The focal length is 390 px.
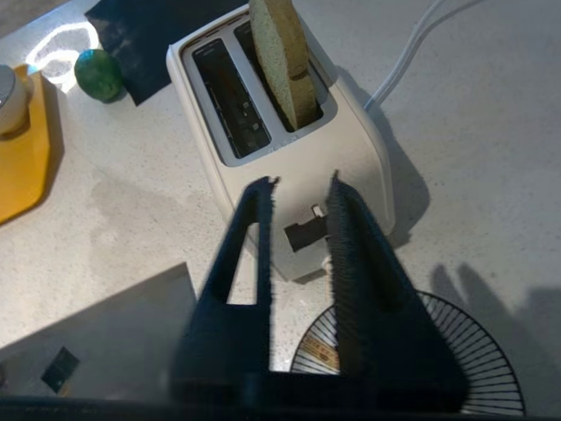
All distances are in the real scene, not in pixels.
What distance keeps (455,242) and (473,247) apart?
1.7 centimetres

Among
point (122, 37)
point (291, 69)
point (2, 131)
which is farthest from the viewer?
point (122, 37)

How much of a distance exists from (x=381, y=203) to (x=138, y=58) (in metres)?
0.498

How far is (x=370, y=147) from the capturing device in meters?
0.270

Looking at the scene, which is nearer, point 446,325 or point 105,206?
point 446,325

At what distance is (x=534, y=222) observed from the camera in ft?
1.259

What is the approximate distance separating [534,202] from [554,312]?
10.5 cm

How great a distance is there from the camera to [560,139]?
0.408 metres

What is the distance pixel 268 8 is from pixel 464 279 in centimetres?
29.8

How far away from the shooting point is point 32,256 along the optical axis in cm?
51.0

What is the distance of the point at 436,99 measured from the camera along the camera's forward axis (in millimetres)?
463

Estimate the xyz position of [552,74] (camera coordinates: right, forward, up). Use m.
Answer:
(0.299, 0.439, 0.150)

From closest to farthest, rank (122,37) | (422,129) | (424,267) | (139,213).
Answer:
1. (424,267)
2. (422,129)
3. (139,213)
4. (122,37)

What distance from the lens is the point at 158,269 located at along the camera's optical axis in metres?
0.461

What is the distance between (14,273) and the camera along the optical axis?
1.660 ft

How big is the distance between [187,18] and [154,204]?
13.03 inches

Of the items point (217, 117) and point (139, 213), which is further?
point (139, 213)

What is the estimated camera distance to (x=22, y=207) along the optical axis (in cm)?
53.3

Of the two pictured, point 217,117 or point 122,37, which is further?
point 122,37

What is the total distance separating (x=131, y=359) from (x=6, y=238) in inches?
33.99

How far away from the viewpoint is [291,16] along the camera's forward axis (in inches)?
9.69

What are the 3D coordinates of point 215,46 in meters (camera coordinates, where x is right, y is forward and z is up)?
(-0.060, 0.354, 0.150)

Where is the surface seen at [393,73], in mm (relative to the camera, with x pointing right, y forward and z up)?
(137, 480, 167)
